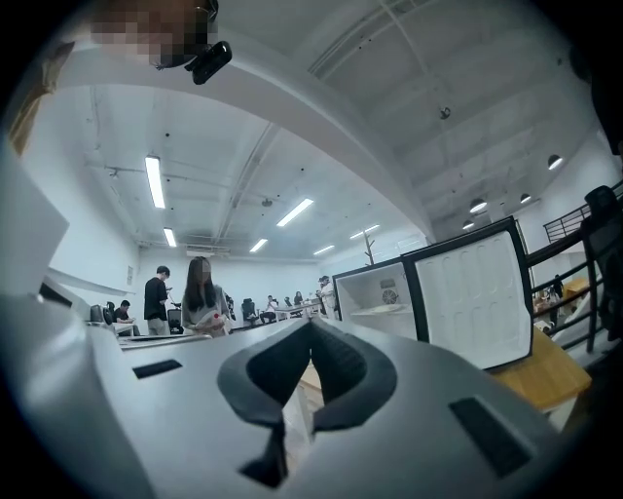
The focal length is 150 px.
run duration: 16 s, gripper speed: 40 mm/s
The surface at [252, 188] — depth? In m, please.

3.15 m

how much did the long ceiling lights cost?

i can't tell their price from a photo.

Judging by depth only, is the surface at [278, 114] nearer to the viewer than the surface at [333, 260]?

yes

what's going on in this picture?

a fisheye view past a gripper's dark jaws shows a bright, white-walled room with several people and a small fridge-like box on a wooden surface.

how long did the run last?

the run lasted 16 s.

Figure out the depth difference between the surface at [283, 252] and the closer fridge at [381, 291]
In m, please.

5.29 m

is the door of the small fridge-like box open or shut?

it's open

